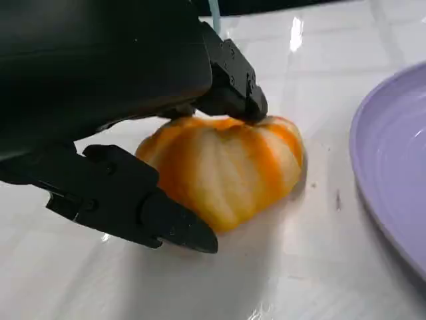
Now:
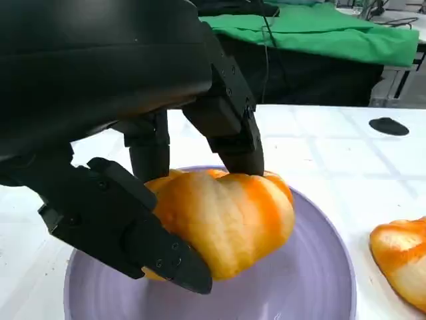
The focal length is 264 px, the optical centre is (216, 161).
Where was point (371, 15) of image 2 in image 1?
out of view
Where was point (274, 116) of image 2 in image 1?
out of view
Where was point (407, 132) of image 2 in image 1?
out of view
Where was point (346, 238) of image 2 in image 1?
out of view
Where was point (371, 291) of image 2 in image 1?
out of view
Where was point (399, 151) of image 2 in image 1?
out of view
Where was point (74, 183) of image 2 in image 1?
on the gripper
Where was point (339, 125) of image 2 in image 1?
out of view
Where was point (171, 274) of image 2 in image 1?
on the gripper
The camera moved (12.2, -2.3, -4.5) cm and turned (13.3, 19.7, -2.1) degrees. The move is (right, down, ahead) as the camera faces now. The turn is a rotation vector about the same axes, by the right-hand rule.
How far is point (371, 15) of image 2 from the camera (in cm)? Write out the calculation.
In image 1: out of view, so can't triangulate
Depth ≈ 108.0 cm
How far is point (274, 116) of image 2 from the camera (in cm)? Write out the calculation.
In image 1: out of view, so can't triangulate
Depth ≈ 44.8 cm
